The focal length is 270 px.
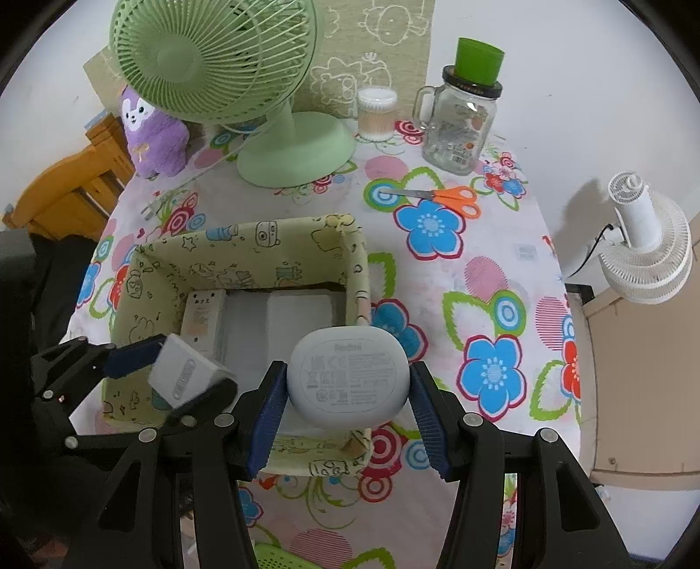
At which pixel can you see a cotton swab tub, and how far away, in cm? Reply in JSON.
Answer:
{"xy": [376, 113], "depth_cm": 30.2}

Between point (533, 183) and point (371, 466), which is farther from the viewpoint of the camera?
point (533, 183)

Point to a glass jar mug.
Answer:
[464,122]

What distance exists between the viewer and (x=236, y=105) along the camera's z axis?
18.2cm

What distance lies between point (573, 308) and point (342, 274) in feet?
4.400

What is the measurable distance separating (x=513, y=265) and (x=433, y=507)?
0.267 meters

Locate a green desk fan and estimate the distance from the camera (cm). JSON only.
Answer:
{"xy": [280, 145], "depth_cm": 31.7}

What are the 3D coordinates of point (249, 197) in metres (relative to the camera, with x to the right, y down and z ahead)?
(-0.128, -0.132, 0.315)

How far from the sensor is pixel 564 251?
2.224 feet

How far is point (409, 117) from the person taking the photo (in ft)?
1.207

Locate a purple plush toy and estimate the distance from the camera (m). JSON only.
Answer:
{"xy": [150, 135], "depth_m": 0.275}

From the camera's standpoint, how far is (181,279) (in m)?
0.221

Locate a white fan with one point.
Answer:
(647,249)

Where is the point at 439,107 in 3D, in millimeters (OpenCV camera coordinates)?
(107, -226, 244)

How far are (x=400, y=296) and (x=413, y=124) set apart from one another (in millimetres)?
311

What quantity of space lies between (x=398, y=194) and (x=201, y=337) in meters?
0.267

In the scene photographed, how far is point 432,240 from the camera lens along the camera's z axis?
28.0 centimetres

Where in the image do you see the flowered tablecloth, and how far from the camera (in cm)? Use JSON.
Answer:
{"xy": [481, 280], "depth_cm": 25.9}

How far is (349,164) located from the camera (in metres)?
0.329

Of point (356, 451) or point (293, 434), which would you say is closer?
point (356, 451)

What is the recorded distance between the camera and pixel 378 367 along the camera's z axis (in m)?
0.106

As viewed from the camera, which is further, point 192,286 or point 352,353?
point 192,286

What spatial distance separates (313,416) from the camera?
10.1 centimetres
